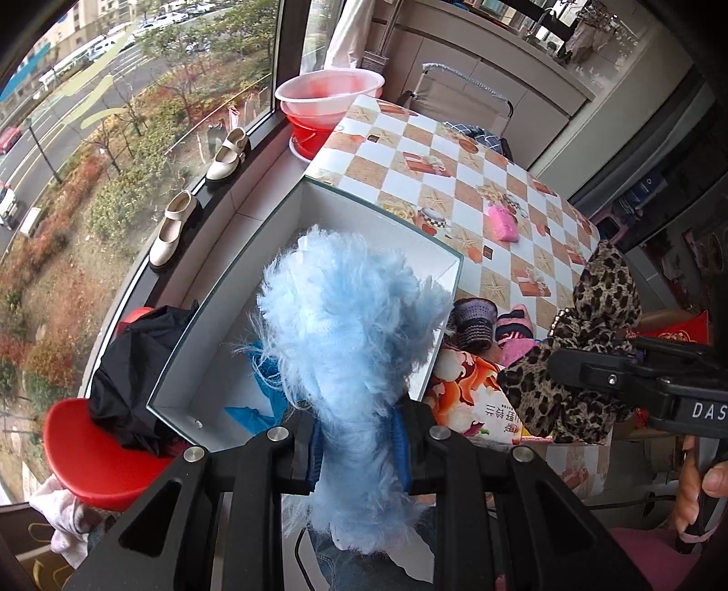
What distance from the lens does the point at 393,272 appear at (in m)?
0.084

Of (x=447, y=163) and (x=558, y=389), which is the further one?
(x=447, y=163)

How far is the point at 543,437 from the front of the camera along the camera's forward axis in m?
0.124

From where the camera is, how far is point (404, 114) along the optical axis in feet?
1.735

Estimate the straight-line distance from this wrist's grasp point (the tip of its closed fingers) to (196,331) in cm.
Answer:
16.4

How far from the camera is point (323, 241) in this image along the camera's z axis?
87 millimetres

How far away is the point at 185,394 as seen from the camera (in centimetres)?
24.1

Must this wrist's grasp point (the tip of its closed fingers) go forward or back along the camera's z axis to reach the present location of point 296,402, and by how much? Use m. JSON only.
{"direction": "back", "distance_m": 0.046}

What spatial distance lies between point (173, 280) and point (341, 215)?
67.1 centimetres

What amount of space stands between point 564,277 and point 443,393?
0.446 metres

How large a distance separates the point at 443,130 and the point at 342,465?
2.271ft

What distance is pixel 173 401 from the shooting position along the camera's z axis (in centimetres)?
21.4

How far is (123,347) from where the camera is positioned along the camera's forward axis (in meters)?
0.383

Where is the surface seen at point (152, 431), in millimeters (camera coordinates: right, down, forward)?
(-365, 216, 364)

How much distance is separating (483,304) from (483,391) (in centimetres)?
12.1

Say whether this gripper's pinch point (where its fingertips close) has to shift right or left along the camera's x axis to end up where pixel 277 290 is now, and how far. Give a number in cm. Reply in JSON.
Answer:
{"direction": "left", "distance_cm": 2.4}

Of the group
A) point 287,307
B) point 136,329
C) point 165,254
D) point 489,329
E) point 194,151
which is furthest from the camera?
point 194,151

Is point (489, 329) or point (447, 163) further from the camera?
point (447, 163)

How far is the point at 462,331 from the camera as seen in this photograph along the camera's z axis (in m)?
0.346

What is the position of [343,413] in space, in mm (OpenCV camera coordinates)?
(-4, 32, 82)

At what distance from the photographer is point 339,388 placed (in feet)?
0.264

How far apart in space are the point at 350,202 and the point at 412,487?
0.288 metres

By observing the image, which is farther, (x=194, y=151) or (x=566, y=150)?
(x=566, y=150)

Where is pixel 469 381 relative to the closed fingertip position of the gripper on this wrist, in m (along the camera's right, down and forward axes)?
(0.123, 0.042, 0.149)

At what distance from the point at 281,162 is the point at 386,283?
125.3 cm

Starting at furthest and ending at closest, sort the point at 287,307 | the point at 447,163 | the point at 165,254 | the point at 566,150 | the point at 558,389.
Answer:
the point at 566,150, the point at 165,254, the point at 447,163, the point at 558,389, the point at 287,307

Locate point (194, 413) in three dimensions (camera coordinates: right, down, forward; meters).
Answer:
(-0.177, 0.113, 0.254)
